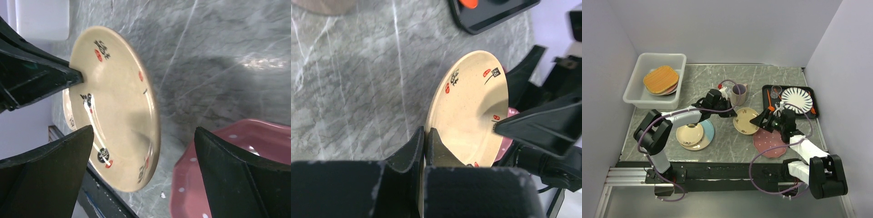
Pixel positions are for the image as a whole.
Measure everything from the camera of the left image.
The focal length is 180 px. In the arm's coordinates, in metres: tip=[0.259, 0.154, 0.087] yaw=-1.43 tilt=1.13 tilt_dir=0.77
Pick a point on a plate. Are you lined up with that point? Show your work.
Plate: at (113, 104)
Where the gripper would land if lowered straight down: (142, 130)
Error right in the image ≈ -0.040 m
Error up in the image ≈ 0.021 m
Image right, in the arm's axes = (cos(yaw), sin(yaw)) = (cos(-1.43), sin(-1.43)) = (0.140, -0.990)
Image up, in the arm's axes = (-sin(yaw), cos(yaw)) = (0.990, 0.140)
Move = error right * image right + error up * image up = -0.040 * (0.140, -0.990) + 0.021 * (0.990, 0.140) = (0.015, 0.043) m
Goal = tip + move = (0.259, 0.154) + (0.015, 0.043) = (0.274, 0.197) m
Length of the move = sqrt(0.015^2 + 0.043^2) = 0.046 m
Lined up (within 0.02 m)? 0.046 >= 0.02, so no
